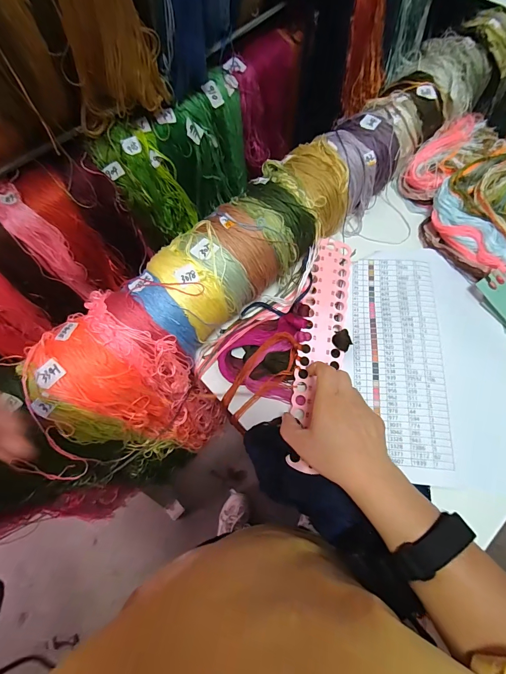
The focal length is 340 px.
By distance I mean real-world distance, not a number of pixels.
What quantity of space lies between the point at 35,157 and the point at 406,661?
0.521 metres

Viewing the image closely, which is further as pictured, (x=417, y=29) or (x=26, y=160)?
(x=417, y=29)

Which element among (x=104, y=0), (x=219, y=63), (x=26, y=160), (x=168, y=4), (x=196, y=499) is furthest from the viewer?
(x=196, y=499)

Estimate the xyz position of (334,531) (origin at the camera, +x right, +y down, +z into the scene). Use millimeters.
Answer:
(85, 202, 350)

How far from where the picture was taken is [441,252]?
0.467m

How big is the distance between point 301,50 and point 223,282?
1.208 feet

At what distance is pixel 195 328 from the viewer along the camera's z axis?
37.5 centimetres

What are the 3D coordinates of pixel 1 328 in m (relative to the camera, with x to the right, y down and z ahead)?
(-0.308, -0.011, 0.412)

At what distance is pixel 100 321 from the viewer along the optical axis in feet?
1.084

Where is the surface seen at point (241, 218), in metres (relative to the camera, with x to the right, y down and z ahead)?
(-0.013, -0.134, 0.381)

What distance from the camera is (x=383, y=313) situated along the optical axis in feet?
1.421

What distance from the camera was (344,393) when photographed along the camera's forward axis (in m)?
0.348

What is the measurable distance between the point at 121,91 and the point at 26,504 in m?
0.437

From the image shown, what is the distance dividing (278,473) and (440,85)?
575 mm

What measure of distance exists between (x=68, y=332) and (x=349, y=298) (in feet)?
1.093

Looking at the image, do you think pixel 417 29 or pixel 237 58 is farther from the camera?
pixel 417 29

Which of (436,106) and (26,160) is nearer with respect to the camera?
(26,160)

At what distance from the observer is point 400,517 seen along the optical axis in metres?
0.279

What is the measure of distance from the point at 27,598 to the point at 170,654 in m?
1.317

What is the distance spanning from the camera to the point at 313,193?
16.10 inches

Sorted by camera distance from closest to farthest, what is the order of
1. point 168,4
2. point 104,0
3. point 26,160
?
1. point 104,0
2. point 168,4
3. point 26,160

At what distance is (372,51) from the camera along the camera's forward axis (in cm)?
57.2

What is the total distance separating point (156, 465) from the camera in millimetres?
626
